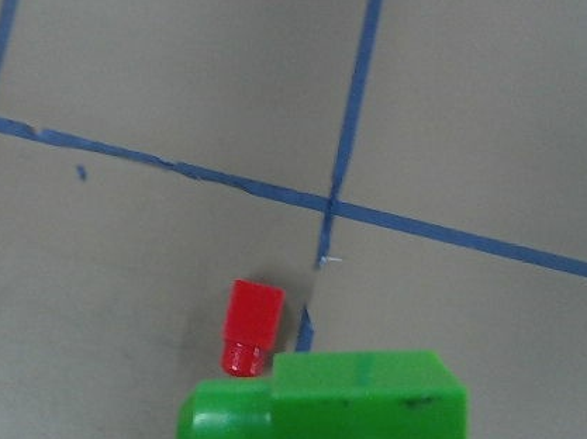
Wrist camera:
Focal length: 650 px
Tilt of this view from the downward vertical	9°
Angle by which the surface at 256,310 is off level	1°
